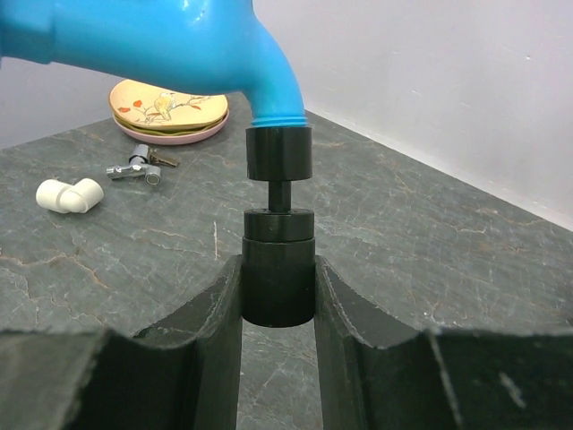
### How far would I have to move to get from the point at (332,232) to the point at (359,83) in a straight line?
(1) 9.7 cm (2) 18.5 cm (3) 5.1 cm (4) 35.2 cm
4

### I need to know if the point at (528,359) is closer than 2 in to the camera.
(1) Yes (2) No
1

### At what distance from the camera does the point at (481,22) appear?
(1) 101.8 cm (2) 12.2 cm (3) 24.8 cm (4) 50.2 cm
4

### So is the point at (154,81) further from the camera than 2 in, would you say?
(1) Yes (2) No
1

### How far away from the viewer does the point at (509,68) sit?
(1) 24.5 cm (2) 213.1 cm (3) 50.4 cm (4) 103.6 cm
3

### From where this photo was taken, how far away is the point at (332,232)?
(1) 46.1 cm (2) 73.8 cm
1

